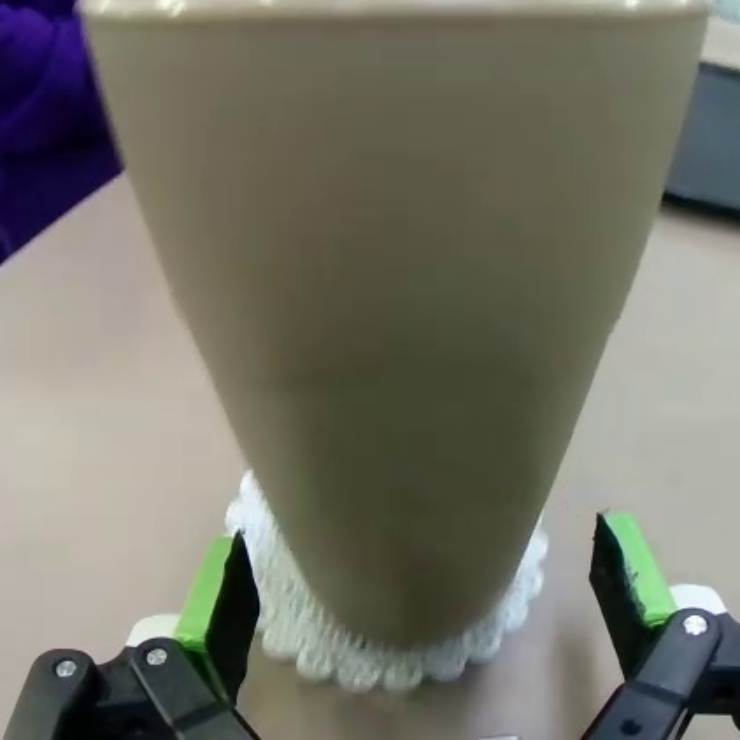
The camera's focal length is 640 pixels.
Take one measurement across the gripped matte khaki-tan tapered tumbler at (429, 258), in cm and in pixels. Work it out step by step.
True size ≈ 6.5 cm
Edges: (192, 329), (659, 190)
Size in the image = sqrt((659 - 192)^2 + (329 - 190)^2) = 487 px
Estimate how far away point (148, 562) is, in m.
0.174
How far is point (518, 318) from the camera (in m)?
0.076
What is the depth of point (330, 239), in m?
0.063
